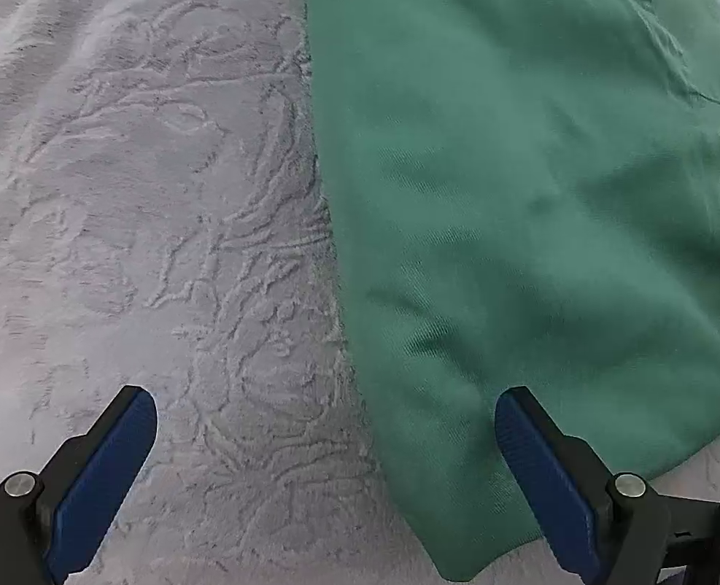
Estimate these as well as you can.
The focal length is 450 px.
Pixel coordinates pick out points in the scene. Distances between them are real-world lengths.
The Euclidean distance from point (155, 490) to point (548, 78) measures 20.3 centimetres.
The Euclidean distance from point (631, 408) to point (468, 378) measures 7.5 centimetres.
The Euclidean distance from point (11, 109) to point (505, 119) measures 19.3 centimetres.
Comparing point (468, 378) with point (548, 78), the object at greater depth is point (548, 78).
